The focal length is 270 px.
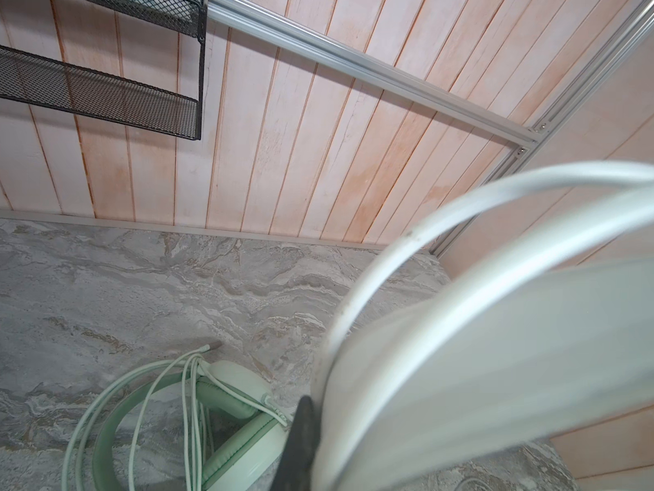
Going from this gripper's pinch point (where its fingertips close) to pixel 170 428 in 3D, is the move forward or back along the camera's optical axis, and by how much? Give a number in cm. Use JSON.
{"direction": "forward", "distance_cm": 25.7}

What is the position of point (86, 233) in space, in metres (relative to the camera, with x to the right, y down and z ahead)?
(-0.433, -0.020, 0.482)

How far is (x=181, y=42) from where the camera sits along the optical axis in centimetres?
40.4

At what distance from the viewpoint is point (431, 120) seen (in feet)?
2.005

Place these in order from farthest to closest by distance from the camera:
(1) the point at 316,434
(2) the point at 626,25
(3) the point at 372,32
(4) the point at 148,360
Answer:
(2) the point at 626,25, (3) the point at 372,32, (4) the point at 148,360, (1) the point at 316,434

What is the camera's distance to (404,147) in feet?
2.098

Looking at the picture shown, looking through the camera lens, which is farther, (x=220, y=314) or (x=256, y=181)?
(x=256, y=181)

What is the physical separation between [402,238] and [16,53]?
1.628 feet

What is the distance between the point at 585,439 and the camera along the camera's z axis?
0.577 metres

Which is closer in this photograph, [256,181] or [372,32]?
[372,32]

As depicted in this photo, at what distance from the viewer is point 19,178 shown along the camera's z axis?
45.1cm

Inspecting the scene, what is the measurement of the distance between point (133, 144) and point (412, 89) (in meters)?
0.500

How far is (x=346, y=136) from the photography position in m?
0.580

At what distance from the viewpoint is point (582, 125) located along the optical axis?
627 millimetres

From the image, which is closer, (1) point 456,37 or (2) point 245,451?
(2) point 245,451

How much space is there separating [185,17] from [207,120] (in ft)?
0.701

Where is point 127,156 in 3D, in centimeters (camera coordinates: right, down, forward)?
(-35.2, -14.7, 47.9)

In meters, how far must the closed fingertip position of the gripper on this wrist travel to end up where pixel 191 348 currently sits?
0.405

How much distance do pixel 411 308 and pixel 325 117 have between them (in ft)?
1.724

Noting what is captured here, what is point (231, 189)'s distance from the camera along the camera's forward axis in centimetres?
58.1

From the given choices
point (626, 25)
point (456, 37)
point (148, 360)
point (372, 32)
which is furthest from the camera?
point (626, 25)

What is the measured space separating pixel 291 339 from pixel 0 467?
36.5cm

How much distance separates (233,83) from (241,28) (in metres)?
0.093

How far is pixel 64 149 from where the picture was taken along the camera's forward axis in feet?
1.454

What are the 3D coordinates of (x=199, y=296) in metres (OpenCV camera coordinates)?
(-0.230, 0.086, 0.488)

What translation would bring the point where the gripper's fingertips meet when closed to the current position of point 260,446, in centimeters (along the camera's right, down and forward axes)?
(-7.0, 15.1, 20.0)

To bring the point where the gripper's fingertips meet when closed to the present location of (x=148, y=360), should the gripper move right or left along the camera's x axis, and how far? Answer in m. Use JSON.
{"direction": "left", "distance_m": 0.259}
